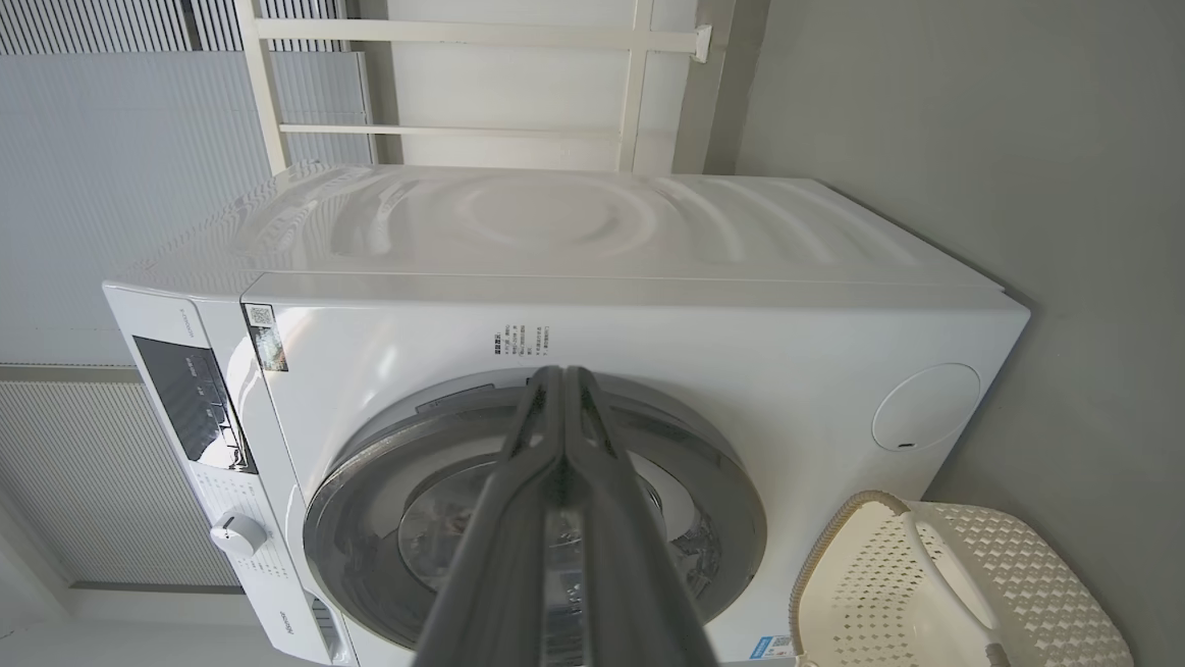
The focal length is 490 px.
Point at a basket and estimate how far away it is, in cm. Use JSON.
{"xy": [1013, 607], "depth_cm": 31.5}
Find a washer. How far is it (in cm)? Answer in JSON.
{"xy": [347, 318], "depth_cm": 38.1}
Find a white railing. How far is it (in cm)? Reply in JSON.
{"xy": [637, 41], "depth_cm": 98.2}
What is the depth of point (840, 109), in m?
0.69
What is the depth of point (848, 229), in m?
0.53
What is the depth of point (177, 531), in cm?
173.4
